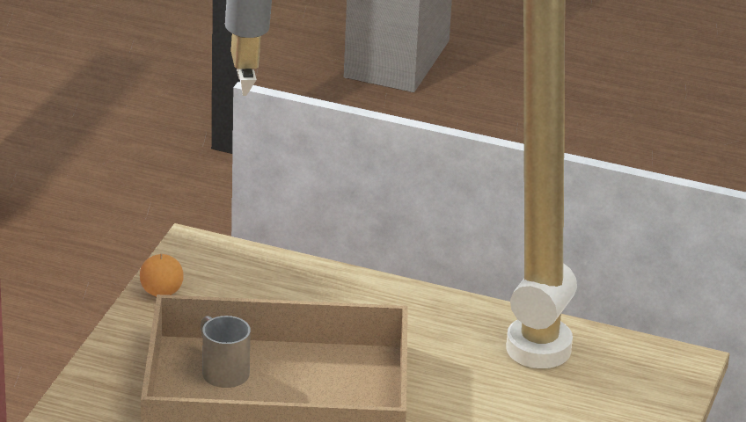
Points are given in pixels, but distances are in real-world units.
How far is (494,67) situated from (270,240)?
2066mm

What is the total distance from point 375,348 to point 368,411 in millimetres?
255

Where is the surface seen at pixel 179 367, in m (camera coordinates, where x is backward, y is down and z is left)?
(-3.939, 0.234, 0.291)

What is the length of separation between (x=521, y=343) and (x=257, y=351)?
0.400 meters

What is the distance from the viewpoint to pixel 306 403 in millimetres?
3759

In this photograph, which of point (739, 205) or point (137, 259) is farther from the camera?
point (137, 259)

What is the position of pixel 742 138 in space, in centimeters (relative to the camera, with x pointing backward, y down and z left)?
(-631.1, -17.5, -89.0)

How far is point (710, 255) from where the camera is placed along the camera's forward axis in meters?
4.289

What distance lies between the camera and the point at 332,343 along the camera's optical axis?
4.003 m

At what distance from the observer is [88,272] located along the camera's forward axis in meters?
5.733

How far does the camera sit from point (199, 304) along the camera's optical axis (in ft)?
13.018

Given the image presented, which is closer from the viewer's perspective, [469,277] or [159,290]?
[159,290]

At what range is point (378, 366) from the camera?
12.995 ft

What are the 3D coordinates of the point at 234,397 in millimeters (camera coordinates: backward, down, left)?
(-3881, 277, 205)

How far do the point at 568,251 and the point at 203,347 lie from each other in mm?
770

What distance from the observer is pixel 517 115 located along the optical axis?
20.856 feet

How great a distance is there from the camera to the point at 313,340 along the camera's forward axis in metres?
4.001

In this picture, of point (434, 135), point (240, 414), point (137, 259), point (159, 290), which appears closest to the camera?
point (240, 414)

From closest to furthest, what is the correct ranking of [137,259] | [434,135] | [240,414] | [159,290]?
[240,414], [159,290], [434,135], [137,259]

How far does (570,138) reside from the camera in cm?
627.9

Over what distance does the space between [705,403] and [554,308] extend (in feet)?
0.878

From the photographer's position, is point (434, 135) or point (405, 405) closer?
point (405, 405)

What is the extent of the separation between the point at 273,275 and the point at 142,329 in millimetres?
250
